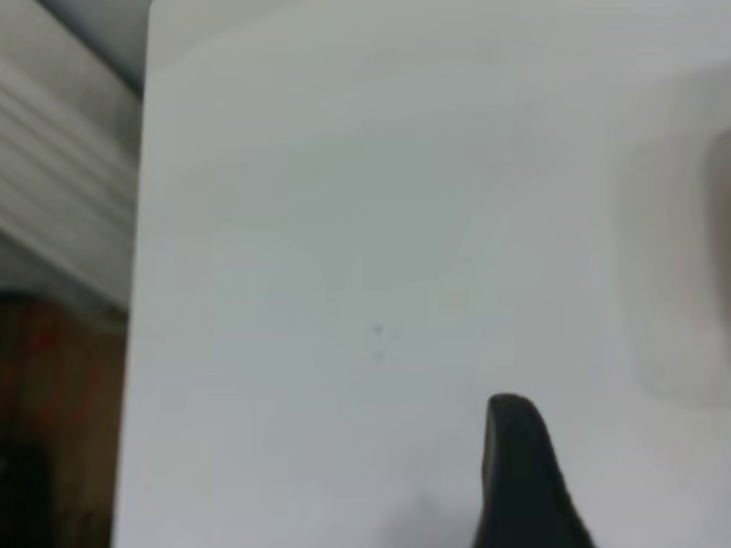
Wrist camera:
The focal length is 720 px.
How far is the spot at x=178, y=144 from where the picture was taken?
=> 25.5 inches
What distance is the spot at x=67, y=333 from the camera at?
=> 73.1 inches
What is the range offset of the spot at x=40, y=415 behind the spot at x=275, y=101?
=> 46.3 inches
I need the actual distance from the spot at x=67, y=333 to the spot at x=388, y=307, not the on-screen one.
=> 59.7 inches
